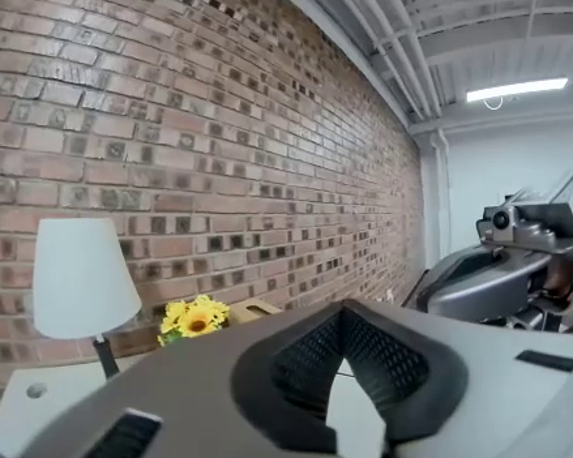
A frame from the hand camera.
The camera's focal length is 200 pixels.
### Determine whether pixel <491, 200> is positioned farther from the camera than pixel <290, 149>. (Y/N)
Y

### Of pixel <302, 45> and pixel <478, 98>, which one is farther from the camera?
Pixel <478, 98>

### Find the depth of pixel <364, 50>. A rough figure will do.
Approximately 58 inches

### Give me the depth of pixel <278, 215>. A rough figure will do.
Approximately 31 inches

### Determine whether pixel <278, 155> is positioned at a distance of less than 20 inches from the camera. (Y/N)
N

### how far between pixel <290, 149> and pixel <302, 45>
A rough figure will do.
Approximately 25 inches

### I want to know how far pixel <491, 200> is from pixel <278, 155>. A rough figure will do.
Approximately 128 inches

